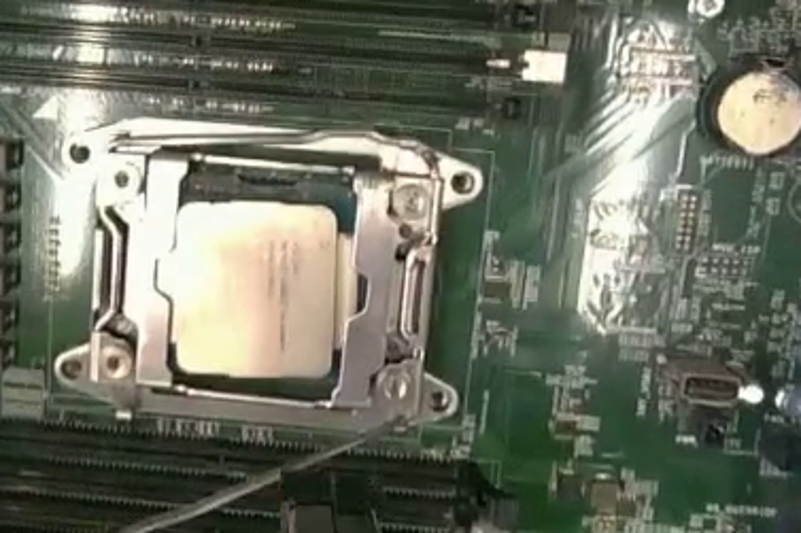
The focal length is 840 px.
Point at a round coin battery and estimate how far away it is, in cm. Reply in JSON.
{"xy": [759, 109], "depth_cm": 19.7}
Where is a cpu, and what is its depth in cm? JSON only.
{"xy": [253, 285], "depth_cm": 20.6}
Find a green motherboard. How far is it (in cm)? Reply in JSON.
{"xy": [621, 217], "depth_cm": 20.8}
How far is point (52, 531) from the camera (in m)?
0.223
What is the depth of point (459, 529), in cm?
21.0
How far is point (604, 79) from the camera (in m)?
0.203
